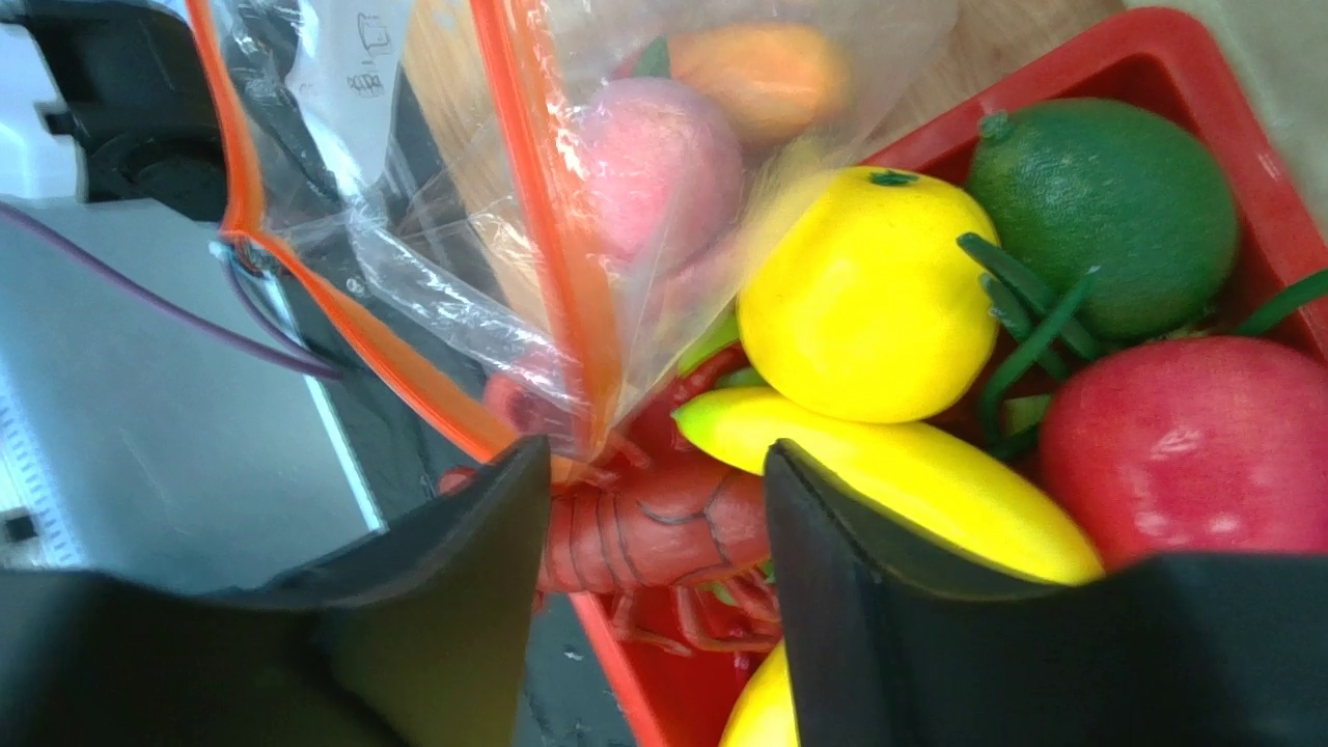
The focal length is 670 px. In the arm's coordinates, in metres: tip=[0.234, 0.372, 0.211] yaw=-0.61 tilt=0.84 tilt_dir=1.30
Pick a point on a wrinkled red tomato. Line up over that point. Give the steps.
Wrinkled red tomato: at (1187, 421)
Where the gripper would land: (744, 396)
Error right in the picture ~ 0.123 m
Error up in the picture ~ -0.001 m
Picture right, in the arm's axes = (cos(yaw), sin(yaw)) = (cos(-0.61), sin(-0.61)) = (0.820, -0.573)
Picture up, in the arm's axes = (-sin(yaw), cos(yaw)) = (0.573, 0.820)
Move = error right * picture right + error up * picture up = 0.123 * (0.820, -0.573) + (-0.001) * (0.573, 0.820) = (0.100, -0.071) m
Target = tip + move = (0.234, 0.372) + (0.100, -0.071) = (0.334, 0.301) m
Length of the move = sqrt(0.100**2 + (-0.071)**2) = 0.123 m
Lined up before the move (within 0.02 m)? 0.123 >= 0.02, so no
